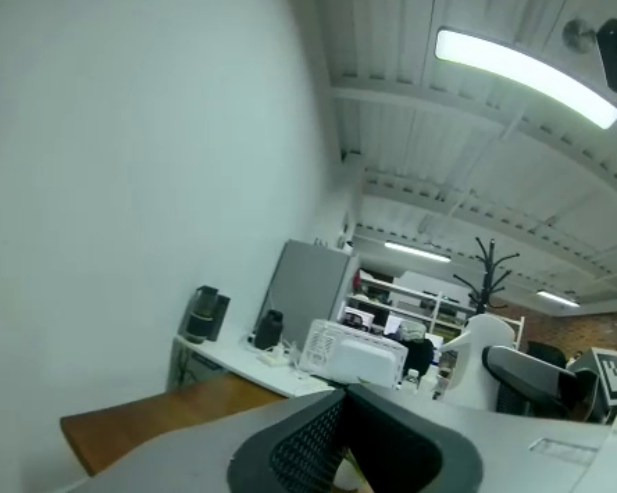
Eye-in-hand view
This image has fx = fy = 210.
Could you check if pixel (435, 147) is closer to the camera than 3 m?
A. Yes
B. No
A

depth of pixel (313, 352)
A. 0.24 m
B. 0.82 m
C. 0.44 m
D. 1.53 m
B

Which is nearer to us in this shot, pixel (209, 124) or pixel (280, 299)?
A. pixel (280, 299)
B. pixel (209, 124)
B

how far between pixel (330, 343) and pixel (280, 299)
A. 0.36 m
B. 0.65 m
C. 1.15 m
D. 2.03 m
B

